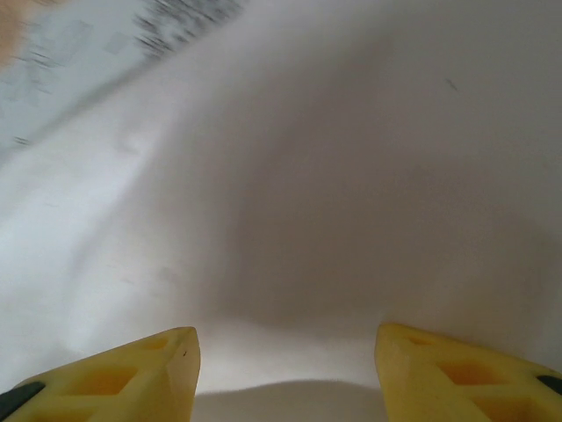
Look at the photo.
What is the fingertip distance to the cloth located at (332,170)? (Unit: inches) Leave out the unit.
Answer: 1.9
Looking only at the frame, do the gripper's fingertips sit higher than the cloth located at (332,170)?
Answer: no
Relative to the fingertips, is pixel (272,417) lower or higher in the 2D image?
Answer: lower
